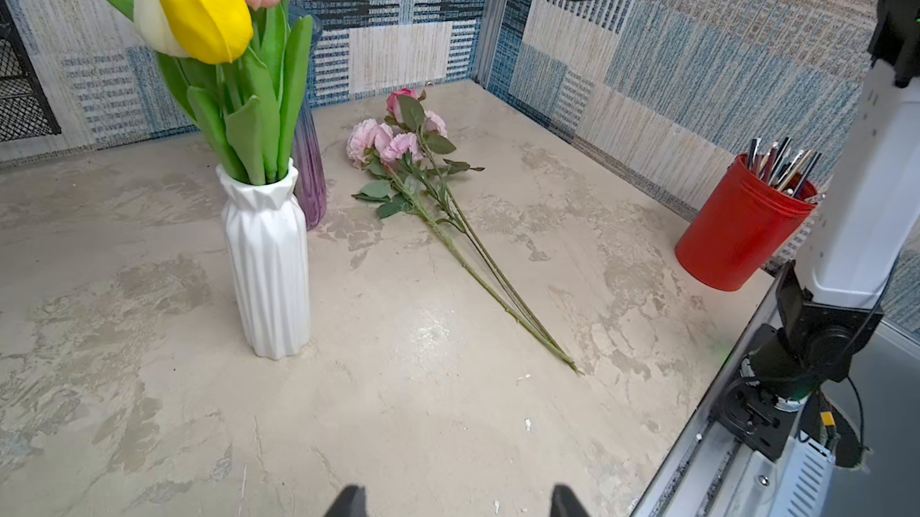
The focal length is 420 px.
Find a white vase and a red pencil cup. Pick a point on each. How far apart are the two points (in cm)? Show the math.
White vase: pixel (263, 216), depth ≈ 30.2 cm
Red pencil cup: pixel (752, 216), depth ≈ 55.1 cm
Difference across the image ≈ 52.1 cm
Depth difference = 55.1 − 30.2 = 24.9 cm
Straight-line distance = √(difference across the image² + depth difference²) = √(52.1² + 24.9²) = 57.7 cm
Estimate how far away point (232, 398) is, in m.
0.371
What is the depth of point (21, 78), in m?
0.462
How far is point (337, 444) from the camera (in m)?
0.363
